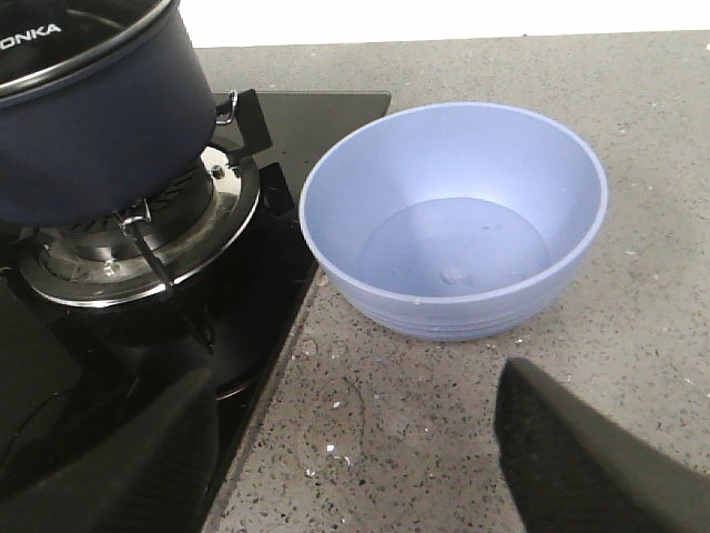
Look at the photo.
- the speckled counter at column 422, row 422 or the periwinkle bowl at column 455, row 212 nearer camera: The speckled counter
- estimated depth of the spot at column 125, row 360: 315 millimetres
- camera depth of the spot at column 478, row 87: 460 millimetres
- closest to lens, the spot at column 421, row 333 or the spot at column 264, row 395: The spot at column 421, row 333
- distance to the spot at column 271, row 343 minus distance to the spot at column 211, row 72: -258 millimetres
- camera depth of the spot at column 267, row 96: 501 millimetres
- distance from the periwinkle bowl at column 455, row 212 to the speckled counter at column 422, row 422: 133 millimetres
